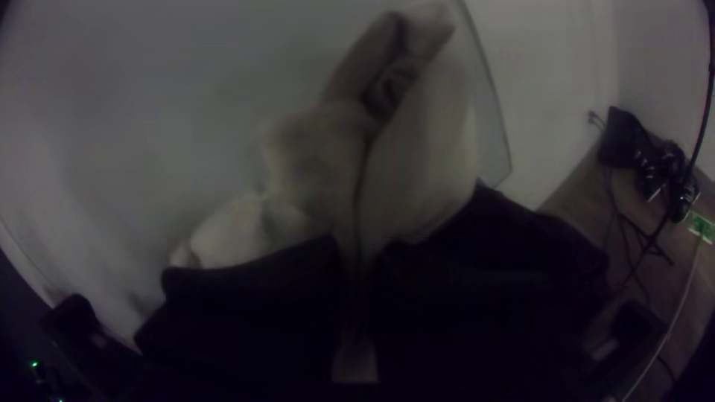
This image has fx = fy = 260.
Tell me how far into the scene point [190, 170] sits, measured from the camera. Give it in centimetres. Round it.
It's about 44 centimetres away.
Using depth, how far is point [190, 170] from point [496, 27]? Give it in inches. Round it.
roughly 29 inches
